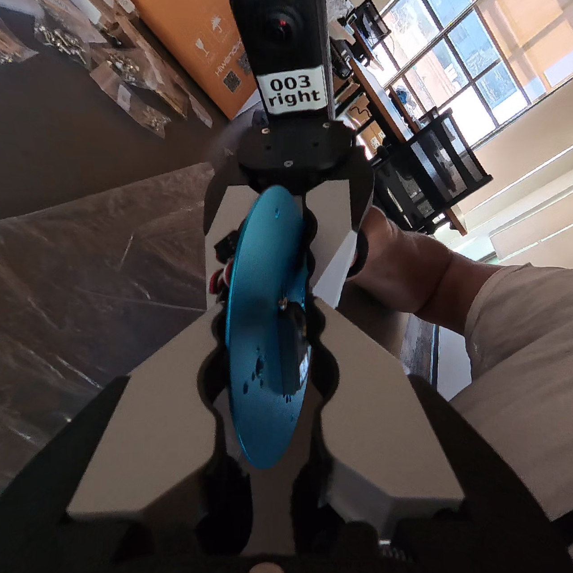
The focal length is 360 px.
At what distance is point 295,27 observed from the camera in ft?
0.66

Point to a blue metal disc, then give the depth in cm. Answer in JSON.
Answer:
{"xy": [262, 417], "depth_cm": 12.8}

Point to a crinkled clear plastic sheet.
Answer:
[30, 301]

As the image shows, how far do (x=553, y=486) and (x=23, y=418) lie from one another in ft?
1.09

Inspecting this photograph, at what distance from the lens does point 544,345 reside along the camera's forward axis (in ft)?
1.12

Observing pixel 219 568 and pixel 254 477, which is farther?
pixel 254 477

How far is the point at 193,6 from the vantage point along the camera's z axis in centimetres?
39.5

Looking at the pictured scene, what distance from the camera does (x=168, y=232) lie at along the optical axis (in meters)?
0.27

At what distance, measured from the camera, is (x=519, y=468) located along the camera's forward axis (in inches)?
10.78

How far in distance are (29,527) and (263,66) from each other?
23.4 centimetres

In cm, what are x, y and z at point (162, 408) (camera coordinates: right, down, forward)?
(-2.9, 2.9, 7.9)

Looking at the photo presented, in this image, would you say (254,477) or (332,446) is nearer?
(332,446)

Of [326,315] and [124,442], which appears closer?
[124,442]

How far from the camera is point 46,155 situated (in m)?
0.22

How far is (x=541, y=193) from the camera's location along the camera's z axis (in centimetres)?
528.5

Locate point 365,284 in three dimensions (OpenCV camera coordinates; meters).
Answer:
(0.097, 0.003, 0.457)

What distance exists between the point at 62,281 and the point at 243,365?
0.12 metres

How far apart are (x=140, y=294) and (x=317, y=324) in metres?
0.14

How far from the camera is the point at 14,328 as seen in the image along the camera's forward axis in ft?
0.51
